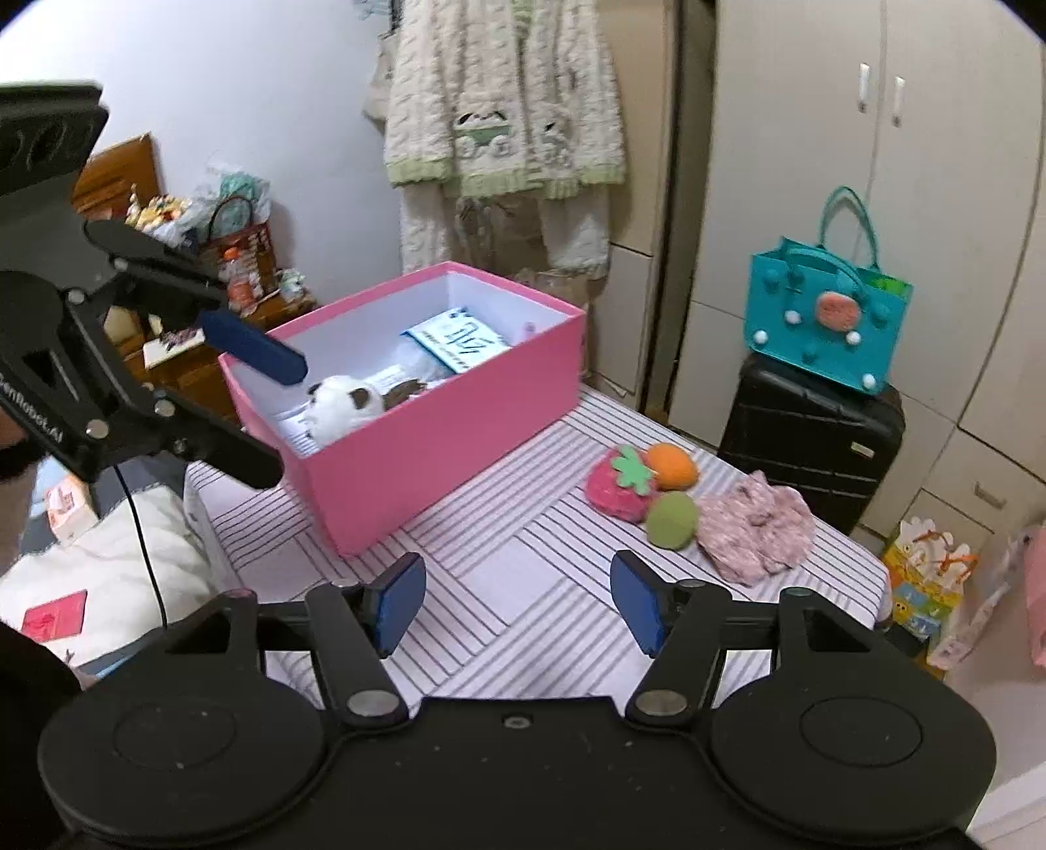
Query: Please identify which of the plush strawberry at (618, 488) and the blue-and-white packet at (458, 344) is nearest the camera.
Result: The plush strawberry
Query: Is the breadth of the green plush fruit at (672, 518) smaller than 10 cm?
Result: Yes
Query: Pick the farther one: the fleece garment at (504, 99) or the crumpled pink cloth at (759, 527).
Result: The fleece garment
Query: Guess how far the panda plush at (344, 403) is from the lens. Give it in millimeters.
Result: 401 mm
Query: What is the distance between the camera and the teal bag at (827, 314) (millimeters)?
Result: 684 mm
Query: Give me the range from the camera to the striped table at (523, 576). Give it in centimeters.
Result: 35.5 cm
